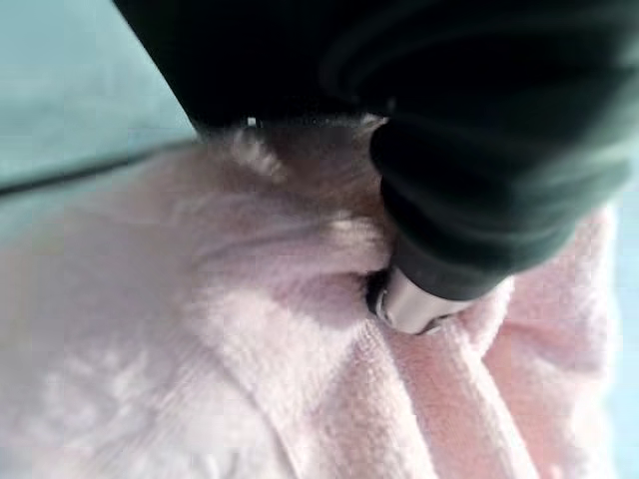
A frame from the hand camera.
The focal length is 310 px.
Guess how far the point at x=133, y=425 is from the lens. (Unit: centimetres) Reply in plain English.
From where the picture was taken, the point at x=133, y=425 is about 11.2 cm away.
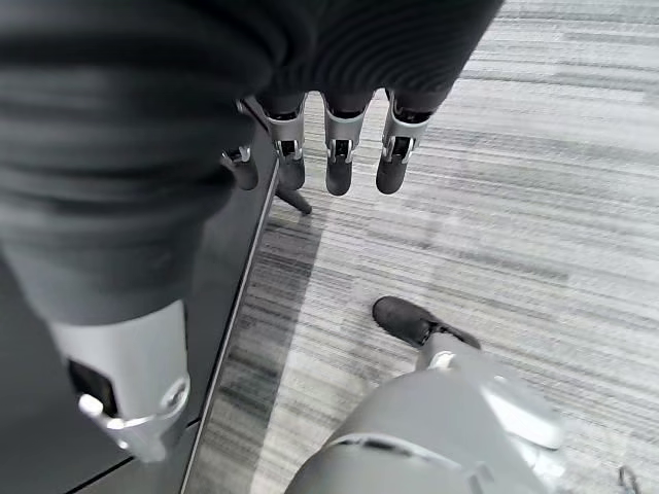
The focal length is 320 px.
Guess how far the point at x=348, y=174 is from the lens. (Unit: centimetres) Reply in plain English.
From where the picture was taken, the point at x=348, y=174 is about 18.1 cm away.
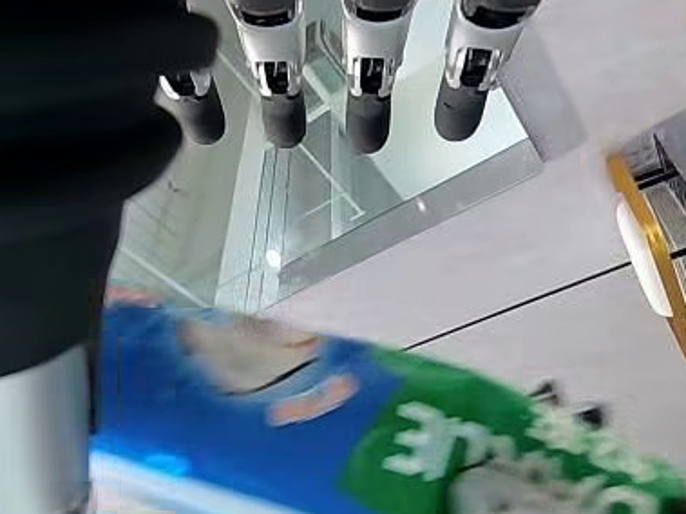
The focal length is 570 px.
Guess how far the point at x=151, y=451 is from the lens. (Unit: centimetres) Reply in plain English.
From where the picture was taken, the point at x=151, y=451 is about 15.4 cm away.
